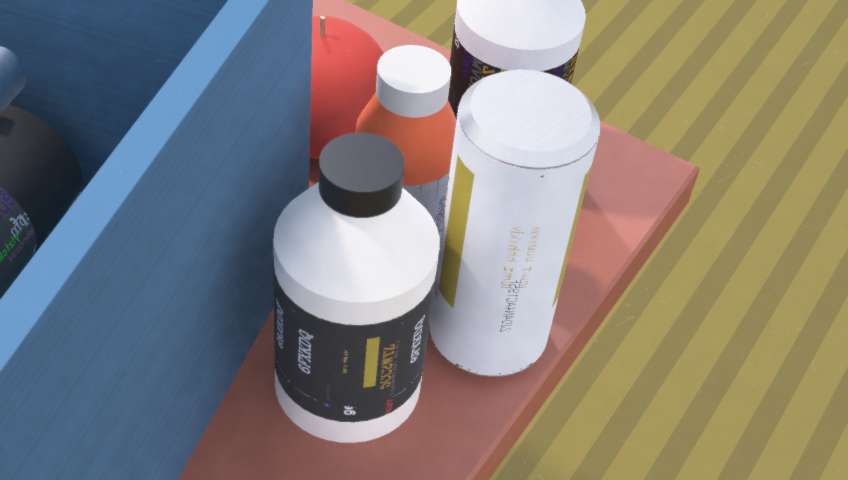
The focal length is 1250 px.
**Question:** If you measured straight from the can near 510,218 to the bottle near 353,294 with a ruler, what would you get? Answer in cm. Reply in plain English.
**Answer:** The segment joining the can near 510,218 and the bottle near 353,294 has a length of 6.6 cm.

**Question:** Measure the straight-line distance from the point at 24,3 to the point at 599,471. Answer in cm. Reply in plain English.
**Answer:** The vector from the point at 24,3 to the point at 599,471 has a length of 84.7 cm.

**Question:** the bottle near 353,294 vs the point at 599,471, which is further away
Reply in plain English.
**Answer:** Looking at the bottle near 353,294 and the point at 599,471, the one further back is the point at 599,471.

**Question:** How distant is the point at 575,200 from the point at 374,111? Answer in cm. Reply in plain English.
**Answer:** The vector from the point at 374,111 to the point at 575,200 has a length of 9.8 cm.

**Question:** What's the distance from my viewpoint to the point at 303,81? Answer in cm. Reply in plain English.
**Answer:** From the viewpoint of this photo, the point at 303,81 is 50.1 cm away.

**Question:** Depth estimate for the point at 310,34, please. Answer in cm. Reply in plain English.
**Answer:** The estimated depth of the point at 310,34 from the camera is 49.2 cm.

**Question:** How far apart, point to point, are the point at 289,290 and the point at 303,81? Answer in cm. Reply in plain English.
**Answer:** distance from the point at 289,290 to the point at 303,81 is roughly 9.2 cm

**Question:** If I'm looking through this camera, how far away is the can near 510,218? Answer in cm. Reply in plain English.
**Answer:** From the viewpoint of this photo, the can near 510,218 is 46.6 cm away.

